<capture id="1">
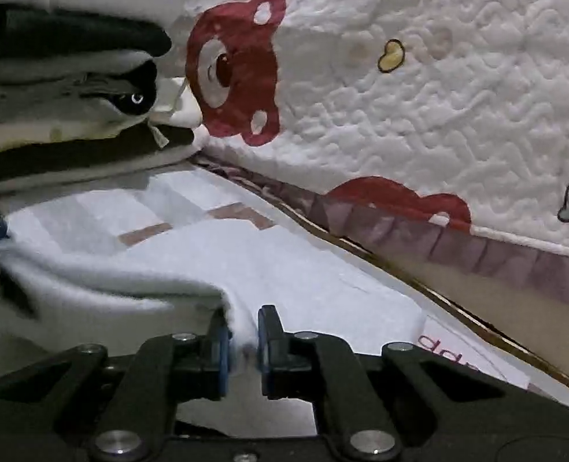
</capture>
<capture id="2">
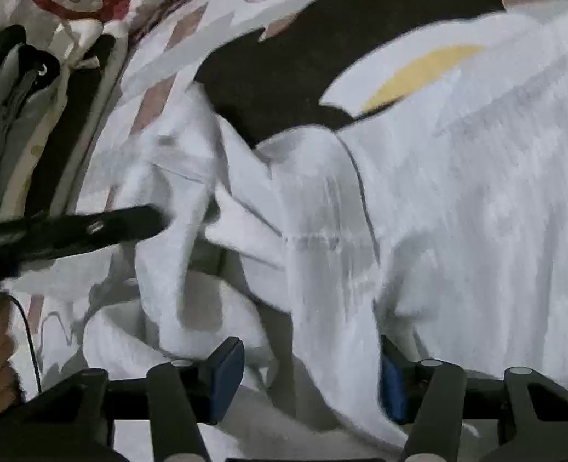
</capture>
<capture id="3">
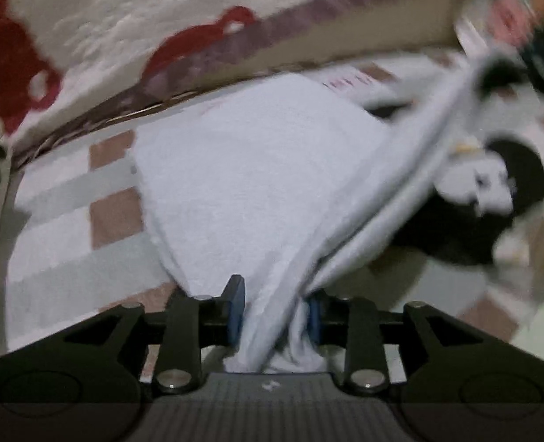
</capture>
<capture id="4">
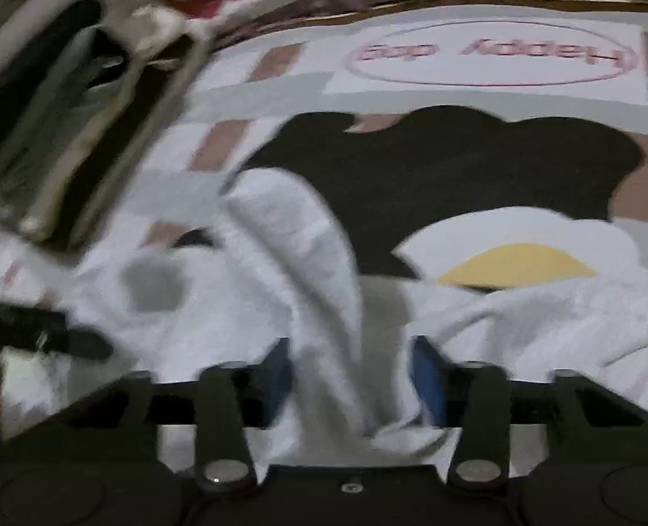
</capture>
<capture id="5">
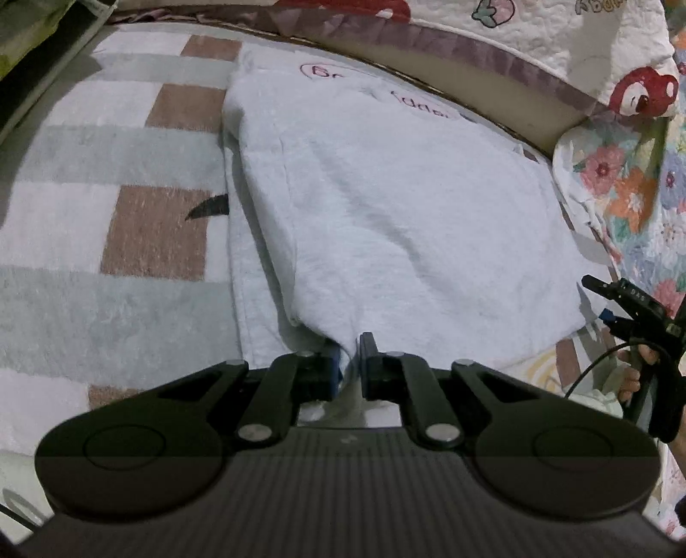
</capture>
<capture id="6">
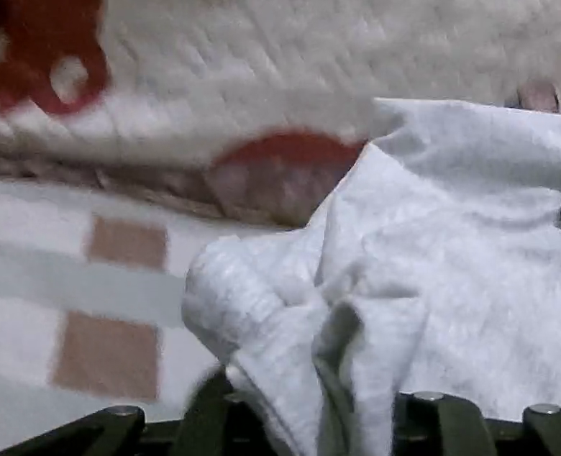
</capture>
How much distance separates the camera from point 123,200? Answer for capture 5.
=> 17.0 centimeters
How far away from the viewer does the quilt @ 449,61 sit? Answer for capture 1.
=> 43.1 centimeters
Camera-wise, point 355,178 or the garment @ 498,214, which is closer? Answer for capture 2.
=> the garment @ 498,214
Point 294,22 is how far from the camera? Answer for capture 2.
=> 31.8 centimeters
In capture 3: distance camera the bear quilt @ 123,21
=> 35.3 centimeters
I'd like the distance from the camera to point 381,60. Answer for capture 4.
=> 35.2 centimeters
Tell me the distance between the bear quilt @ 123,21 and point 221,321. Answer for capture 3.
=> 43.3 centimeters
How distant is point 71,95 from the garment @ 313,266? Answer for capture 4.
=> 41.2 centimeters
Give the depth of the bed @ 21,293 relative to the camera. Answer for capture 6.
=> 38.1 centimeters
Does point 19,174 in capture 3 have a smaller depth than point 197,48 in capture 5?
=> no
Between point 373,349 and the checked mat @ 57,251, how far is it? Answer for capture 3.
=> 30.5 centimeters
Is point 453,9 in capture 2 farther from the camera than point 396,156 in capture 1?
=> no
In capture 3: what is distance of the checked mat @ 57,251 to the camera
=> 27.1 centimeters
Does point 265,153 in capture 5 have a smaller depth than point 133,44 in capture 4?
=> yes
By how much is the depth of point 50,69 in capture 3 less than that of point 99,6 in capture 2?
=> 21.2 centimeters
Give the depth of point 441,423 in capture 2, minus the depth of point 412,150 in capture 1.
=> -41.6 centimeters
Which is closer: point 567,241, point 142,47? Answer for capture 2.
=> point 567,241
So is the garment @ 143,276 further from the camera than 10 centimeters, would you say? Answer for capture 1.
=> yes
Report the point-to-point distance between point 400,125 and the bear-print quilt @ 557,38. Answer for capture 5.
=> 40.1 centimeters
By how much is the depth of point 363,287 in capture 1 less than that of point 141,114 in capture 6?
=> 6.2 centimeters
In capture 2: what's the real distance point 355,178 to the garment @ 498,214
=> 7.6 centimeters
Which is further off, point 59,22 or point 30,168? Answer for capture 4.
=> point 30,168
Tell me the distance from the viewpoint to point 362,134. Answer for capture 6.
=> 49.3 centimeters
